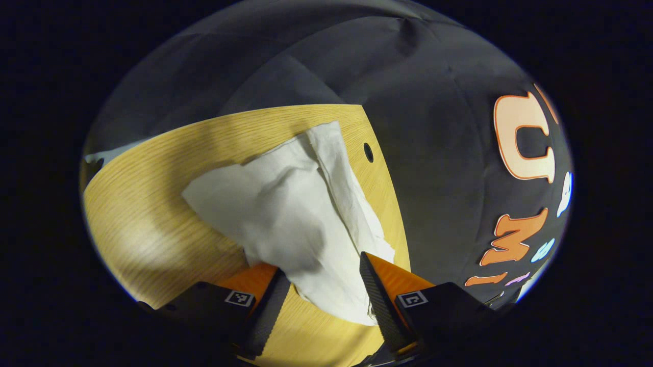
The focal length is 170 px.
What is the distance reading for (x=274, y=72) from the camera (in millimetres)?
303

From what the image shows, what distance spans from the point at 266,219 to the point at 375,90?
1.609ft

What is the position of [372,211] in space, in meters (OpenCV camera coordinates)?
(0.093, 0.057, 0.319)

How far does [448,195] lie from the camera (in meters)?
0.457

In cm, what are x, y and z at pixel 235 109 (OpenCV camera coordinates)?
(-27.9, -27.2, 39.3)

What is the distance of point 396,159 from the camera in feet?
1.696

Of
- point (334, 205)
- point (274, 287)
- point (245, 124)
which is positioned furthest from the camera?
point (334, 205)

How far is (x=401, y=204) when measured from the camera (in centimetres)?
59.9

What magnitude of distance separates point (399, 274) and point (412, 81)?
49.8 cm

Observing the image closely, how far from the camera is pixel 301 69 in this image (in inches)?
12.20

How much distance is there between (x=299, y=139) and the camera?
0.186 meters

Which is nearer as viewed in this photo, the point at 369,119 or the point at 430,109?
the point at 430,109

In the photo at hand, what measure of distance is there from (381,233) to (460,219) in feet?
1.334

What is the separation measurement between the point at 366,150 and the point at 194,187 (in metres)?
0.385

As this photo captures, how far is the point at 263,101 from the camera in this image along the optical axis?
1.277 feet

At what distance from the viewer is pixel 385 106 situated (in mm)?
426

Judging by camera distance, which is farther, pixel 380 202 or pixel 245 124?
pixel 380 202
